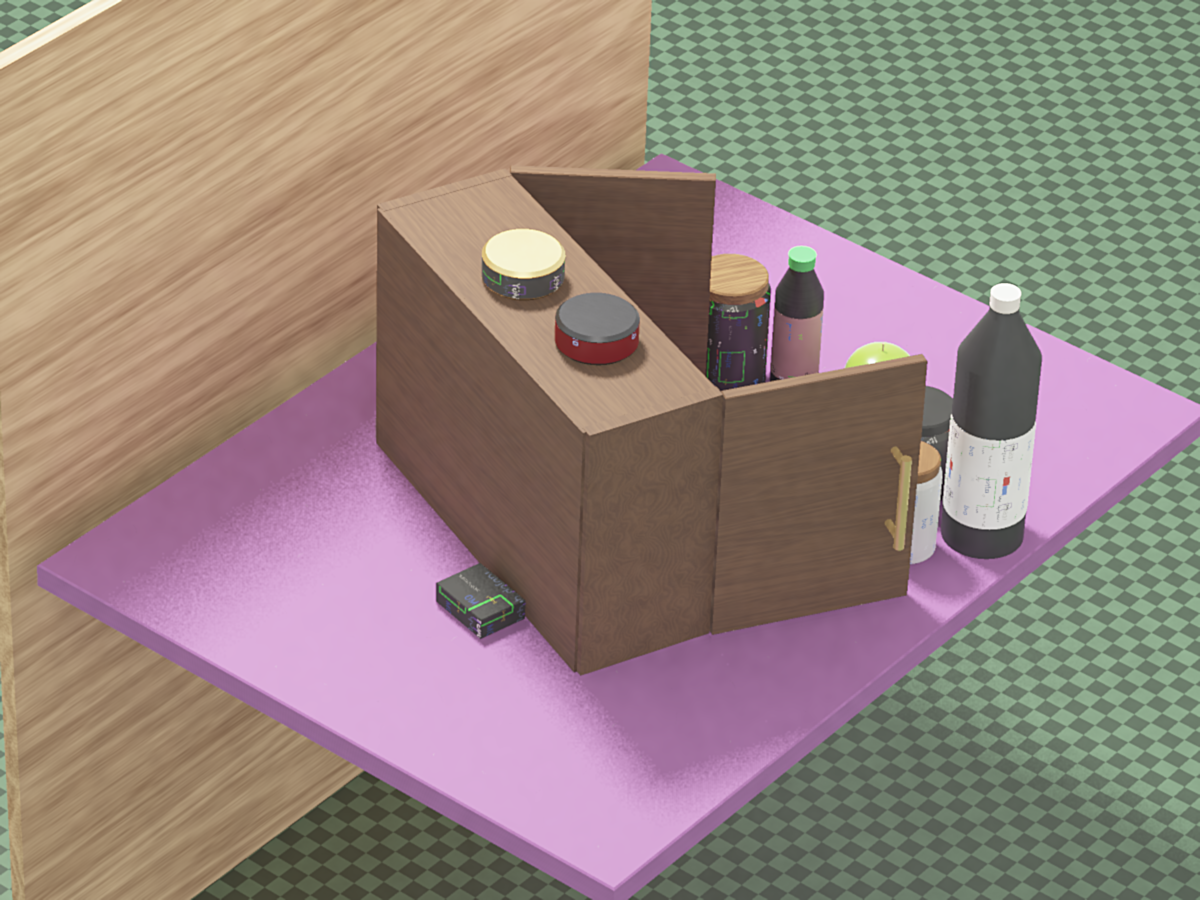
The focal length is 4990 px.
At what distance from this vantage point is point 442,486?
5235mm

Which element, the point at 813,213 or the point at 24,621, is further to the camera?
the point at 813,213

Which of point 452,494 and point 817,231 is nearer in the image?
point 452,494

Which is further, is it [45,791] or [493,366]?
[45,791]

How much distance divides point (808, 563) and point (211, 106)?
0.78m

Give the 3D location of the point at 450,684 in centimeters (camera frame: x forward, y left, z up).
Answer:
(504.2, 15.1, -23.7)

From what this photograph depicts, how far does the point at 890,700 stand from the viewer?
6074 mm

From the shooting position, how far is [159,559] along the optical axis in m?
5.19

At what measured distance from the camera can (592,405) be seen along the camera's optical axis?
491.9 cm

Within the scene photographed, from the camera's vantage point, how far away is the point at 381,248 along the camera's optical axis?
17.075 feet

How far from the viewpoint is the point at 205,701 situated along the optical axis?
5599 millimetres

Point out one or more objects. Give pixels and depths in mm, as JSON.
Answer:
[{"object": "jar", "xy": [738, 322], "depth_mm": 5375}]

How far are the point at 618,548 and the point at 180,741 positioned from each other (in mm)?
811

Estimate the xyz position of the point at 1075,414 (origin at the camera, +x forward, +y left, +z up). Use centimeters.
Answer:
(544.9, -52.0, 3.9)

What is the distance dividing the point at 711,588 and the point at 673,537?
9.6 cm

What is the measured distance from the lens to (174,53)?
199.34 inches

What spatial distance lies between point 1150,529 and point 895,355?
41.74 inches

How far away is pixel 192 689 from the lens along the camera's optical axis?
556.8 centimetres
